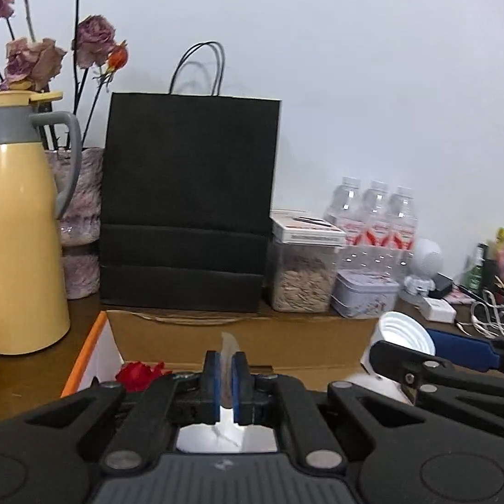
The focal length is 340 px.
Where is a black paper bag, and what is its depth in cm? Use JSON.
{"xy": [187, 168], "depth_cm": 46.9}
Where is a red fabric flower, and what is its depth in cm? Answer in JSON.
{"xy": [136, 375], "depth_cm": 29.5}
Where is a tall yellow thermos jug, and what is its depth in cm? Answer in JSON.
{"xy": [11, 205], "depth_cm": 31.2}
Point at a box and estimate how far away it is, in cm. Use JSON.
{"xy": [317, 348], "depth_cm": 39.1}
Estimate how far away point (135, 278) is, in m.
0.514
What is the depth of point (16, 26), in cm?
42.4
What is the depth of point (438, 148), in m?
0.582
